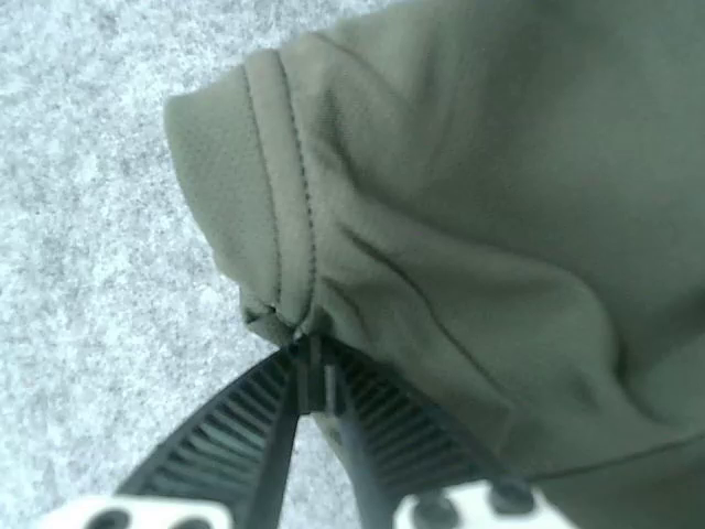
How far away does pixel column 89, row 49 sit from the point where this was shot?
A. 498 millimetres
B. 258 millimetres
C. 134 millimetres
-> C.
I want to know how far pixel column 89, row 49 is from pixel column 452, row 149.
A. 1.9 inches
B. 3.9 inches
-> B.
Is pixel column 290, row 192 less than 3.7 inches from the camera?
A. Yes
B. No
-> B.
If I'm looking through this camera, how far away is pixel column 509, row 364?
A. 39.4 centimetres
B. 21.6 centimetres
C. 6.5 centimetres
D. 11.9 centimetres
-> D.
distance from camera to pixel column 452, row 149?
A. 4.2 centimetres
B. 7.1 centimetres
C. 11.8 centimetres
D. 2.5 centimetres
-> C.
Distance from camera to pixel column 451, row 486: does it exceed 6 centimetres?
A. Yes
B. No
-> A.
